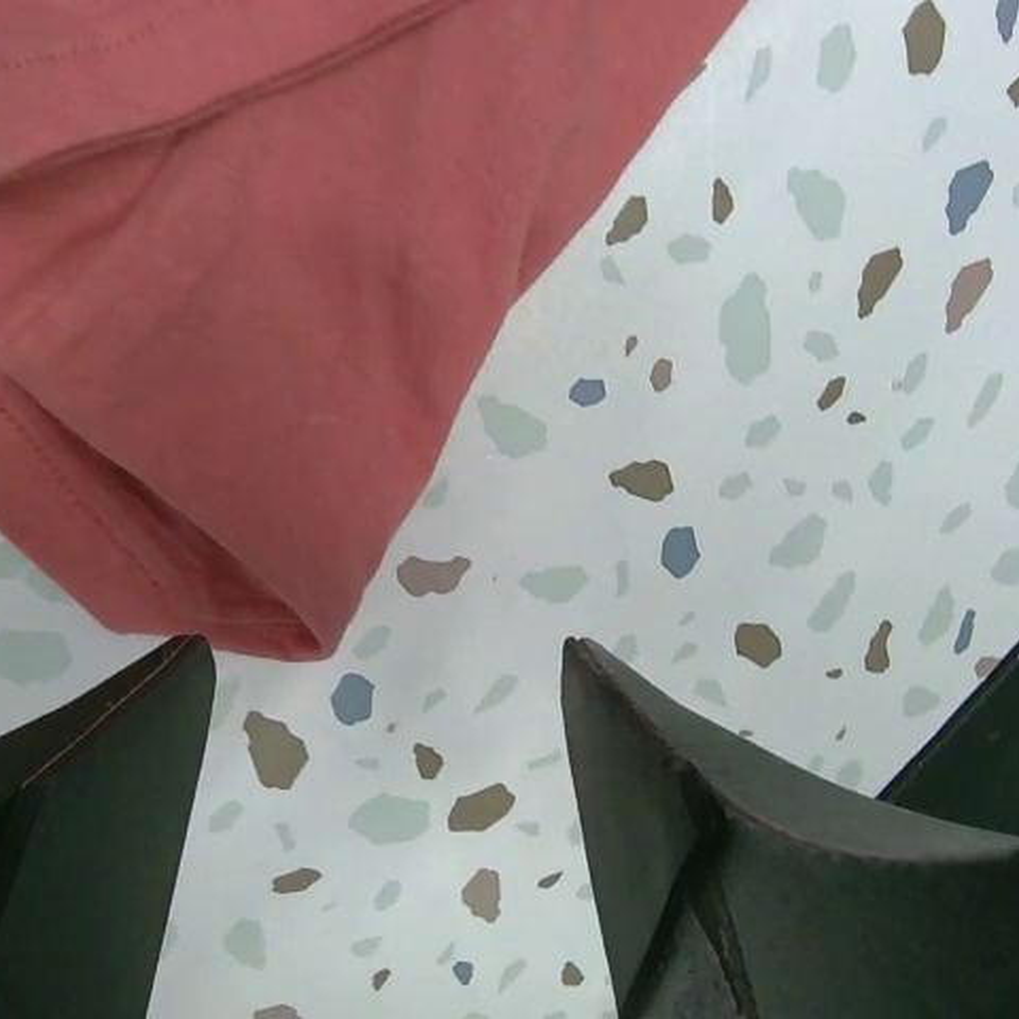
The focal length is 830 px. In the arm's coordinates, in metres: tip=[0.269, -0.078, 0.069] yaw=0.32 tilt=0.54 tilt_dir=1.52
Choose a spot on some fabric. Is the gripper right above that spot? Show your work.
Fabric: pixel (173, 270)
Where the gripper would land: (347, 551)
Error right in the image ≈ -0.033 m
Error up in the image ≈ 0.063 m
Image right, in the arm's axes = (cos(yaw), sin(yaw)) = (cos(0.32), sin(0.32)) = (0.949, 0.315)
Image up, in the arm's axes = (-sin(yaw), cos(yaw)) = (-0.315, 0.949)
Move = error right * image right + error up * image up = -0.033 * (0.949, 0.315) + 0.063 * (-0.315, 0.949) = (-0.051, 0.049) m
Target = tip + move = (0.269, -0.078) + (-0.051, 0.049) = (0.218, -0.029) m
Distance to move = sqrt((-0.051)^2 + 0.049^2) = 0.071 m
Lined up (within 0.02 m)? 0.071 >= 0.02, so no
